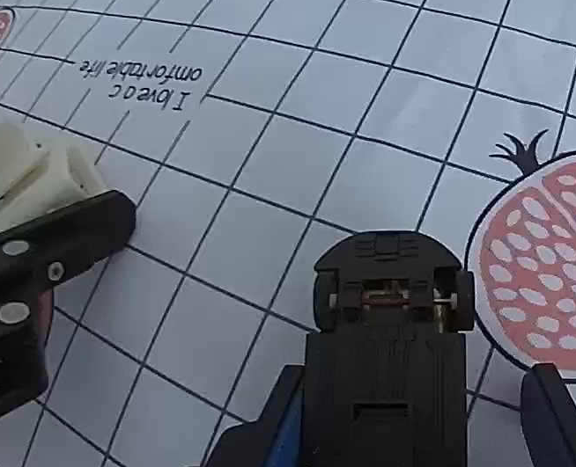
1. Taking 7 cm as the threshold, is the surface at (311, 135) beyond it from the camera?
Yes.
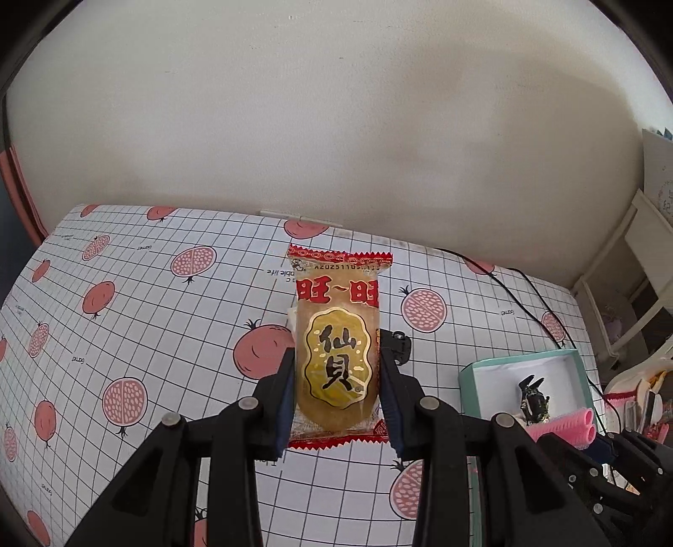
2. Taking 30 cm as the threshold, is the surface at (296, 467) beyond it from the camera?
No.
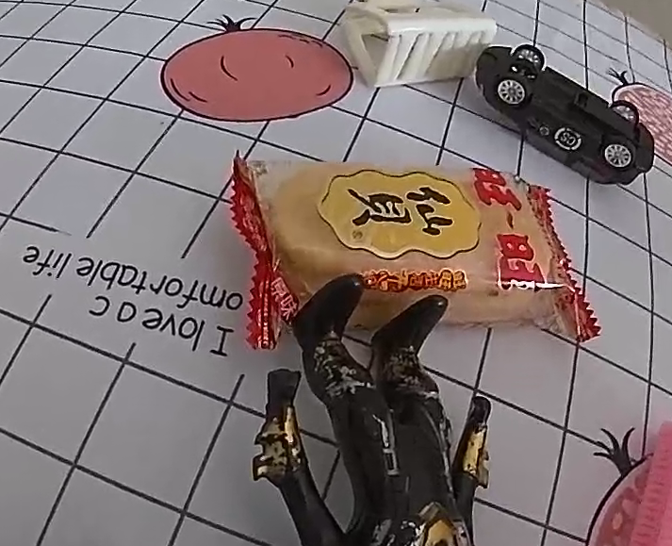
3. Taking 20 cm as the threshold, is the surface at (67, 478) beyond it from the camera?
No.
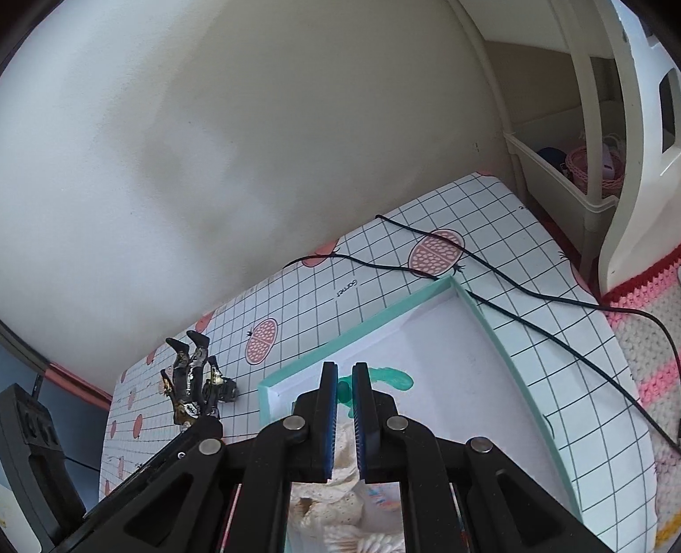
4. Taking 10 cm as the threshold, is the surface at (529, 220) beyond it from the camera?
Yes.
